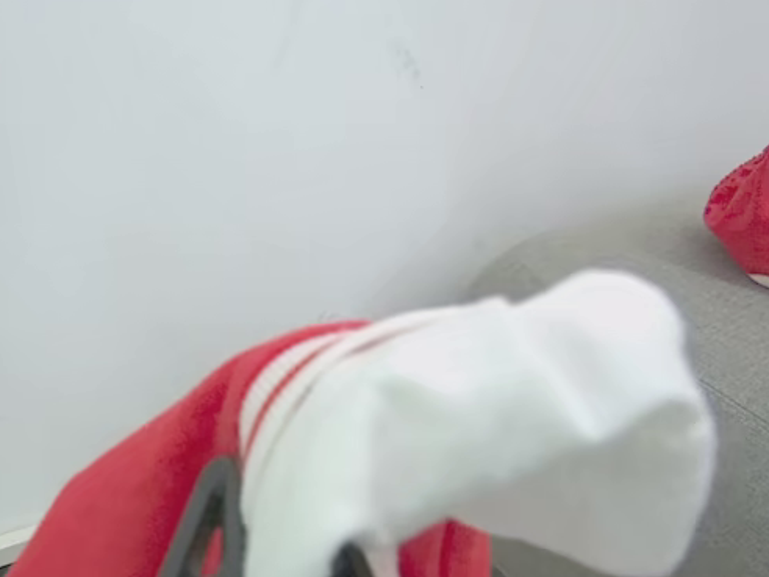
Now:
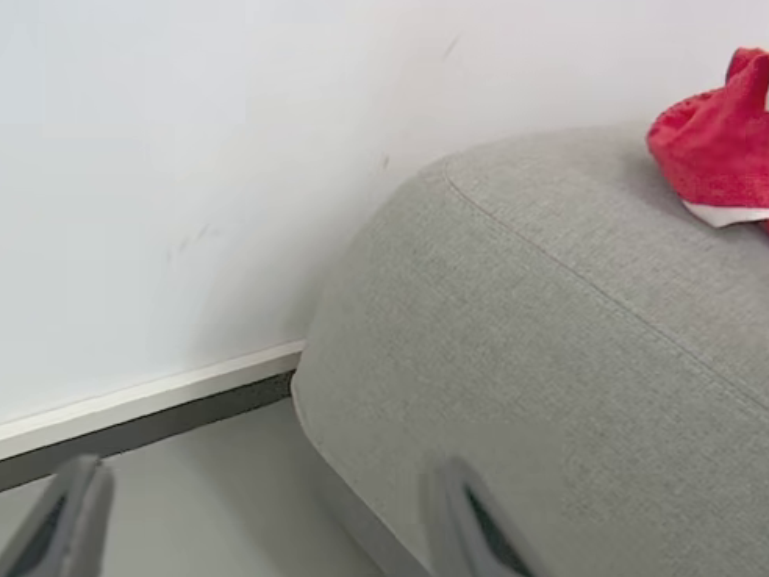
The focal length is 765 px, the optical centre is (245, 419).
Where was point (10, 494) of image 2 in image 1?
hidden
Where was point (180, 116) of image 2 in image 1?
[299, 229]
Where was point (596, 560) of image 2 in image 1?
[663, 576]
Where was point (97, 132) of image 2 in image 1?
[235, 249]
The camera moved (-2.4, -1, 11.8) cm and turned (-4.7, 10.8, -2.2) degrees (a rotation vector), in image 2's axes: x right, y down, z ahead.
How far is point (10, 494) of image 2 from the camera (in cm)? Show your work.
Same point in image 1: hidden, so can't triangulate
Depth: about 64.4 cm
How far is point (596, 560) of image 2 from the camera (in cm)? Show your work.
Same point in image 1: (663, 576)
Lens distortion: small
With the camera's turn undone = (663, 576) rotated by (4.7, -10.8, 2.2) degrees = (483, 514)
Parallax in x = 483 - 596 = -113 px
Pixels from centre = 483 - 245 = 238 px
Depth = (focal length * move right - pixels from centre * move ahead) / parallax = (765 * (-2.4) - 238 * 11.8) / (-113) = (-1836 - 2808.4) / (-113) = -4644.4 / (-113) = 41.1 cm
